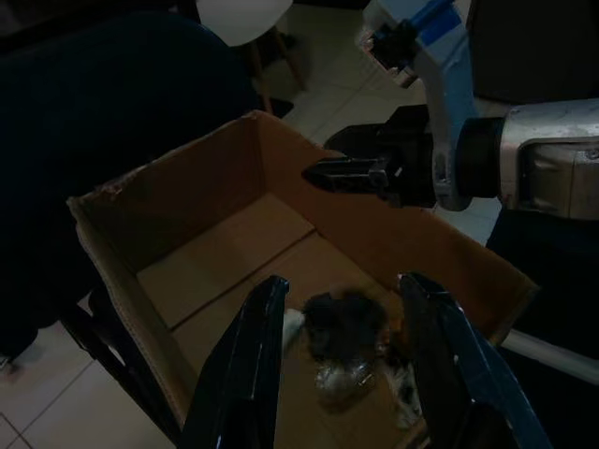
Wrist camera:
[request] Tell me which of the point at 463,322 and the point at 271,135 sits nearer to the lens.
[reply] point at 463,322
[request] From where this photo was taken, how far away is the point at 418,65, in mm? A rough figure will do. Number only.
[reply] 199
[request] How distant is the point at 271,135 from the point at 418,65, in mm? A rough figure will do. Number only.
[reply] 409
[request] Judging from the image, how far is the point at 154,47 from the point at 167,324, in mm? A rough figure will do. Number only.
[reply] 389
